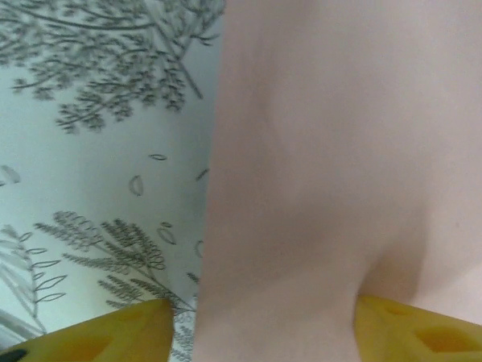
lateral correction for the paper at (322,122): right
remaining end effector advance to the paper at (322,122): 0.9 cm
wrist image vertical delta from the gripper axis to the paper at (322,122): 5.5 cm up
